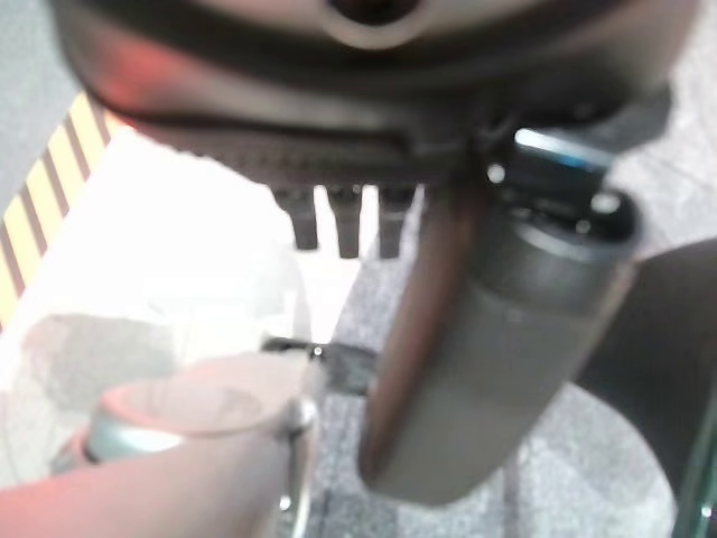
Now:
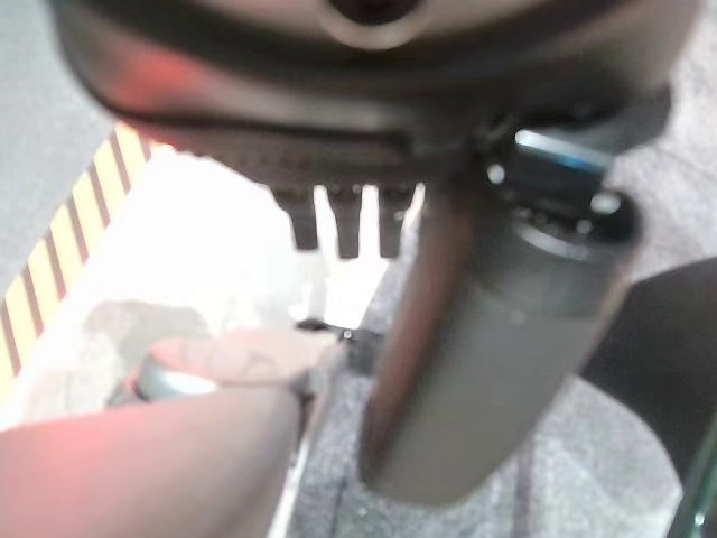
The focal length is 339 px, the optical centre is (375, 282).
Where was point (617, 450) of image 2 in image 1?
[601, 443]
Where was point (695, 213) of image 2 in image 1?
[656, 201]
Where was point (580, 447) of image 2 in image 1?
[565, 444]
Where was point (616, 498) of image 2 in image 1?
[604, 492]
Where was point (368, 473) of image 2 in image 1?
on the gripper
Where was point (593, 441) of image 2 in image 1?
[576, 436]
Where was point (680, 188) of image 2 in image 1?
[640, 177]
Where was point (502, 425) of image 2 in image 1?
on the gripper
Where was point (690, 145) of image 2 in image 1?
hidden
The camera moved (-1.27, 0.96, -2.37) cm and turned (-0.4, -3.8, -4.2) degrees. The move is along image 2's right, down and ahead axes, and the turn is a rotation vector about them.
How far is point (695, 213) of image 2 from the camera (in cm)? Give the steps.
Same point in image 1: (656, 201)
Lens distortion: small
With the camera's turn undone = (656, 201) rotated by (0.4, 3.8, 4.2) degrees = (702, 216)
Shift in x = 702 - 695 = 7 px, too small to triangulate
Depth: about 60.0 cm
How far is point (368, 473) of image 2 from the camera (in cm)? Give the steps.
Same point in image 1: it moves with the camera, so can't triangulate
Depth: about 9.8 cm
